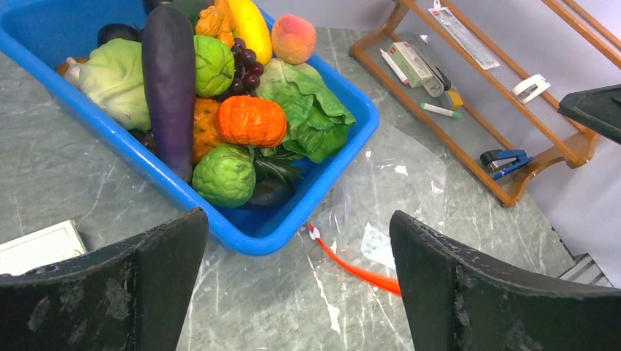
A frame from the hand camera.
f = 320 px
Taking the white card at pixel (37, 248) as the closer one, how much farther is the spot at pixel (398, 167) (centimeters)? Number only.
30.4
Need depth of the spot at pixel (535, 118) from the camera. Answer in centimeters. Number only.
58.9
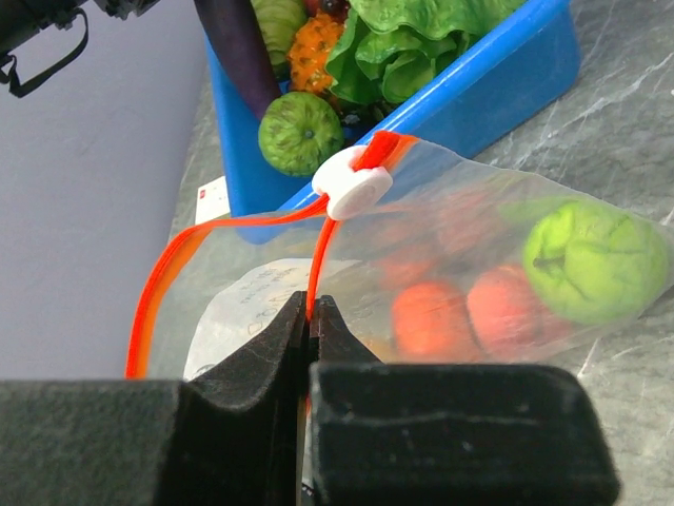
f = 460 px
Taking the white round slider at pixel (352, 182) as the closer one, how much farther is the spot at pixel (102, 49) (centimeters)? Number only.
58.5
Need depth of the spot at pixel (574, 453) from the camera. Answer in centimeters. Number only.
3.1
